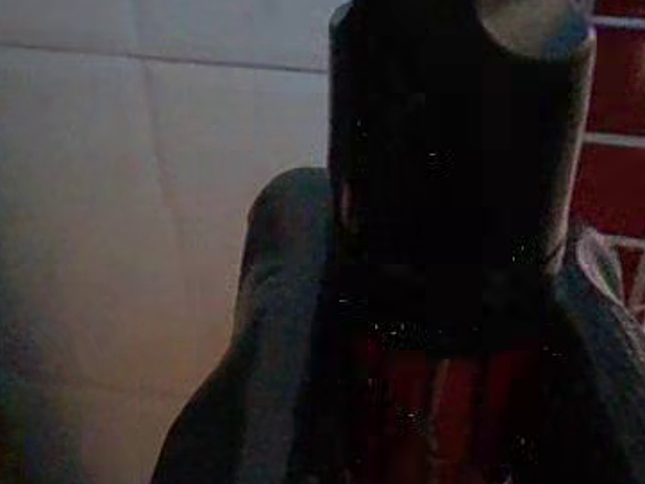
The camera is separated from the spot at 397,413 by 76 mm.
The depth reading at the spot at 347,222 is 69 mm.
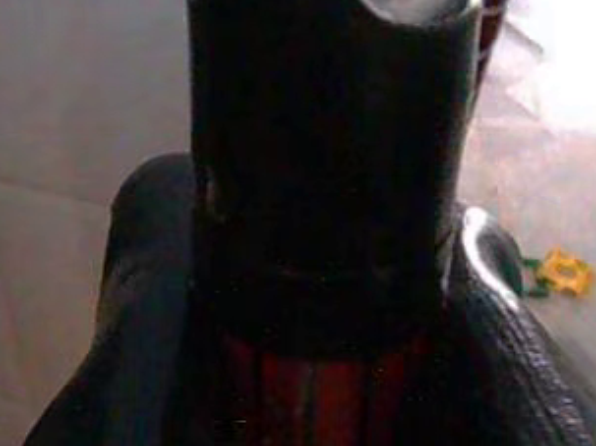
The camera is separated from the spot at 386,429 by 79 mm.
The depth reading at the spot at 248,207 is 64 mm.
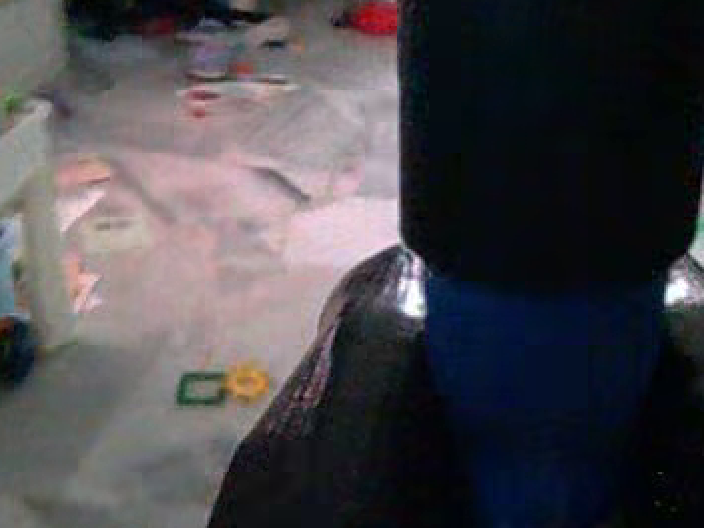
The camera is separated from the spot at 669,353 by 70 mm.
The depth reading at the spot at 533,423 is 66 mm.
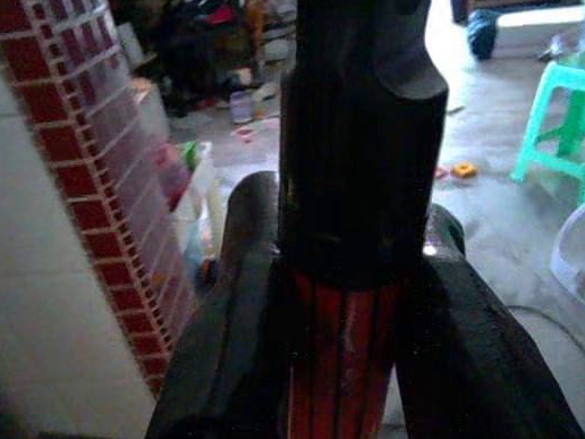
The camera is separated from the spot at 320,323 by 78 mm.
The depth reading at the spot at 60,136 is 541 mm.
